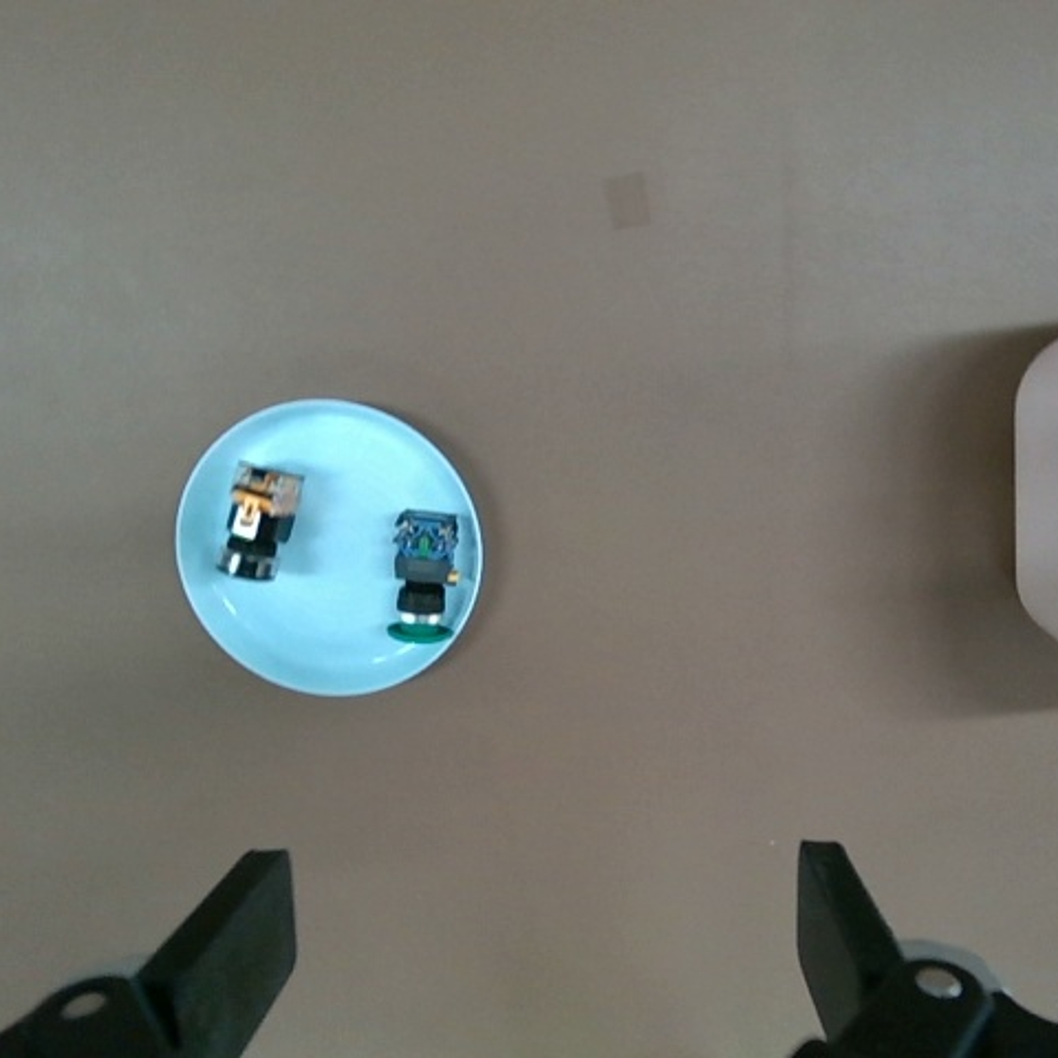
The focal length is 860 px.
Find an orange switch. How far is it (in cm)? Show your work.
Pixel: (263, 521)
Endpoints: (251, 577), (270, 471)
Apparent size = sqrt((270 - 251)^2 + (577 - 471)^2) = 108 px
Physical size: about 6.3 cm
Depth = focal length * physical size / apparent size = 860 * 6.3 / 108 = 50.2 cm
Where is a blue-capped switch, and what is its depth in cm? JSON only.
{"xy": [424, 578], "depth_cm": 50.9}
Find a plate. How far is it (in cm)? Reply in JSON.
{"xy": [331, 642], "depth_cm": 54.1}
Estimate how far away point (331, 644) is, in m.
0.541
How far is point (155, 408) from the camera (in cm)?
51.1
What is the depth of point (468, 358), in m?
0.512
